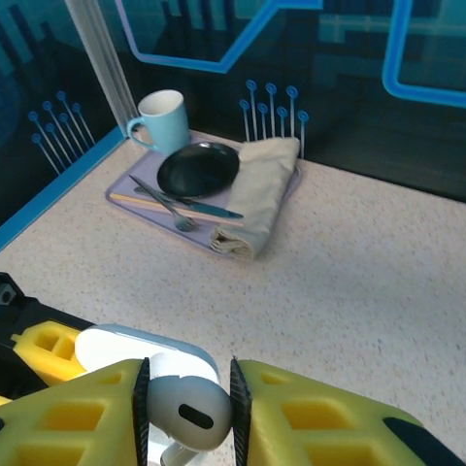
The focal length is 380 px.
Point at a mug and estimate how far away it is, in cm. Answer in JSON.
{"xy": [162, 116], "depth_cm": 66.8}
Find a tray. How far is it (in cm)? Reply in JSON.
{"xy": [146, 169], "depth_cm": 73.4}
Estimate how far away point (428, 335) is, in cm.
43.0
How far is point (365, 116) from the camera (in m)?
0.541
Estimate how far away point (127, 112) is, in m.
0.878
